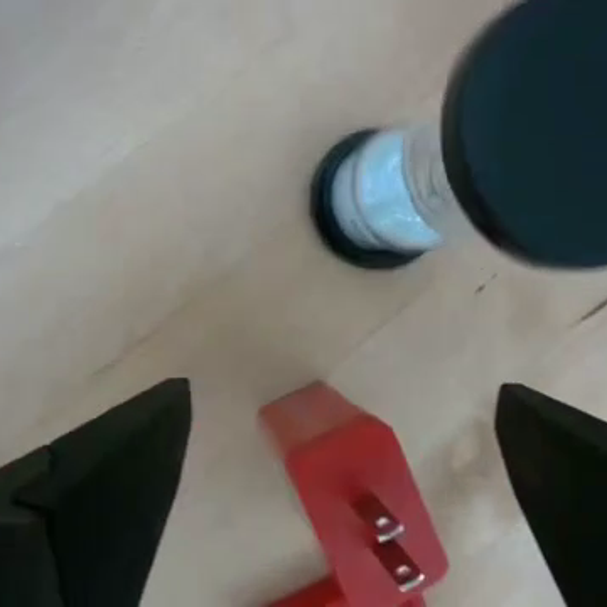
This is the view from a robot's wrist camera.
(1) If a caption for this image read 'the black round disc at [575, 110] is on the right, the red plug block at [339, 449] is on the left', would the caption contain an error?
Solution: No
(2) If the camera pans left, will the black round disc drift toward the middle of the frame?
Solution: No
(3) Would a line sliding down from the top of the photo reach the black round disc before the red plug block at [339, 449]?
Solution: Yes
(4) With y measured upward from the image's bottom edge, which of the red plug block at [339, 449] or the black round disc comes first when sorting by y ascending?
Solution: The red plug block
